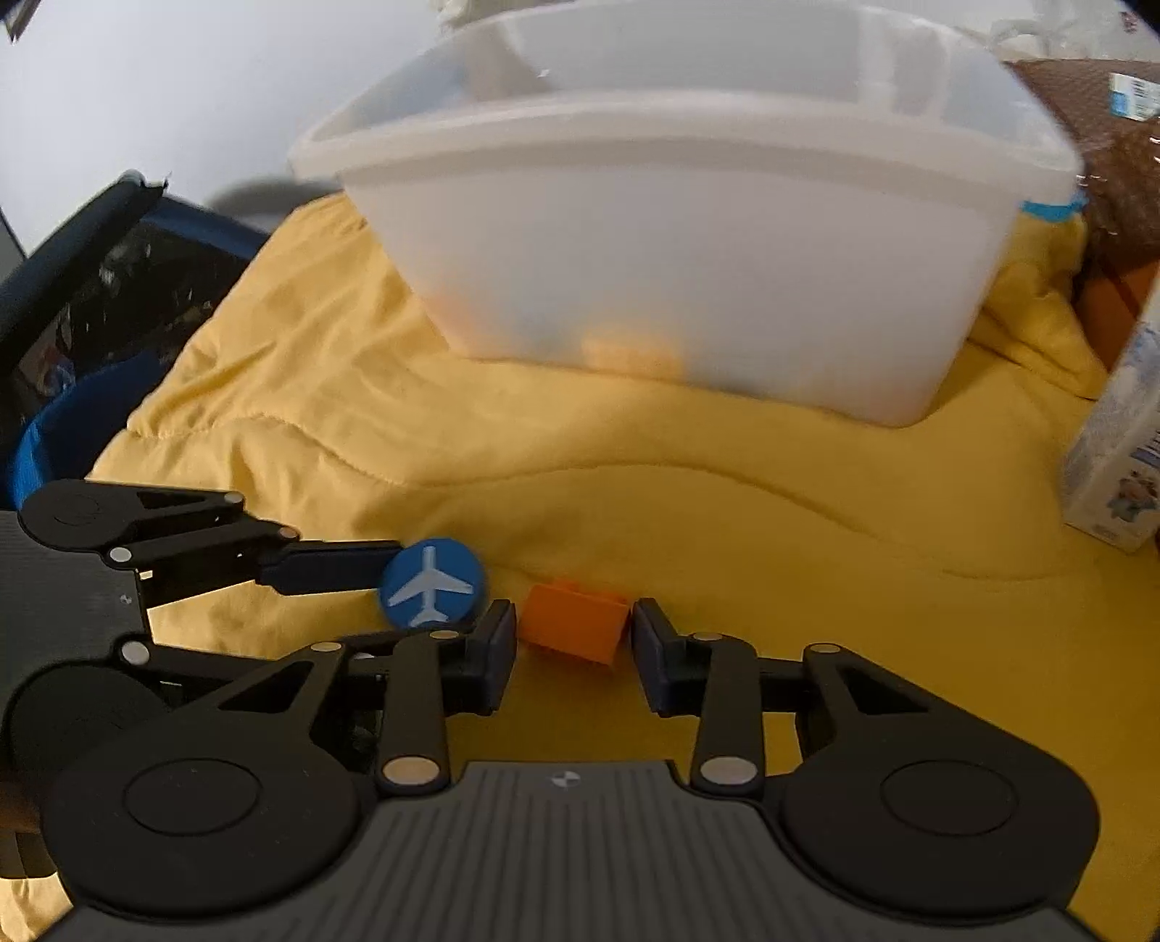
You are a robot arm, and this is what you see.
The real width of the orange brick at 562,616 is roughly 2 cm.
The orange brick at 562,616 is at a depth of 16 cm.
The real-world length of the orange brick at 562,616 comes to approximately 3 cm.
